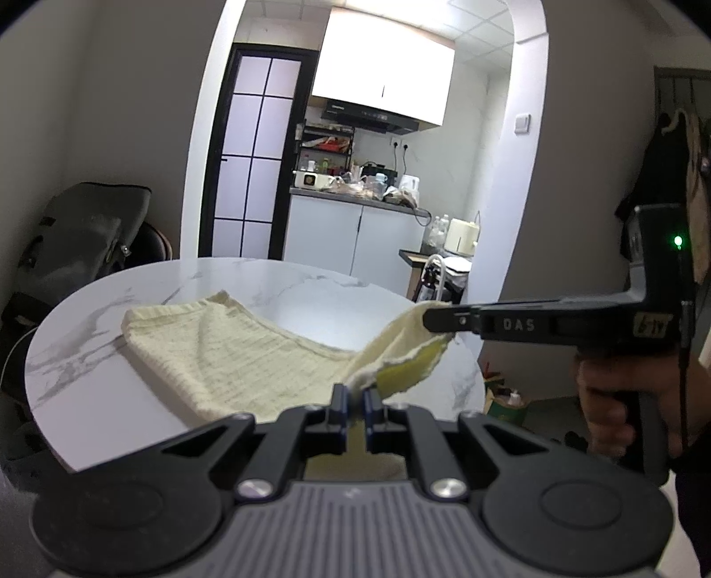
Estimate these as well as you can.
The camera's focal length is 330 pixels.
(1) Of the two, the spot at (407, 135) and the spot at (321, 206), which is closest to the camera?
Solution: the spot at (321, 206)
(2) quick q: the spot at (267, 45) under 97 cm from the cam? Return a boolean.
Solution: false
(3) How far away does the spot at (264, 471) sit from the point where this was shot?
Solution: 6 cm
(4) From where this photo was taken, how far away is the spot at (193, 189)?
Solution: 95 cm
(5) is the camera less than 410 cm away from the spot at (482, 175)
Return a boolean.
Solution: true
